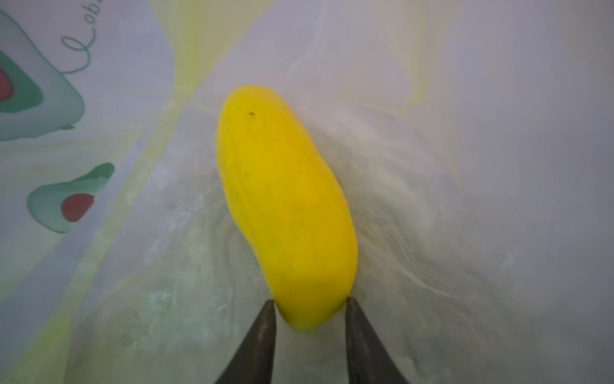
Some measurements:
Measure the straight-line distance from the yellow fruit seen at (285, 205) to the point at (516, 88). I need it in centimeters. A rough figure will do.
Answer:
Around 16cm.
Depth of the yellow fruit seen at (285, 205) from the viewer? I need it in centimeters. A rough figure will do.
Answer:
Approximately 9cm.
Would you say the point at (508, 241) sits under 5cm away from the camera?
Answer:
No
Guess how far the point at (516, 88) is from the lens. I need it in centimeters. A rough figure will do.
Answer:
13cm from the camera.
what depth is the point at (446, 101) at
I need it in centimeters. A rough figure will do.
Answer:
The depth is 14cm.
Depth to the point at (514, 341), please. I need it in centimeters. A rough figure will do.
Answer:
The depth is 9cm.
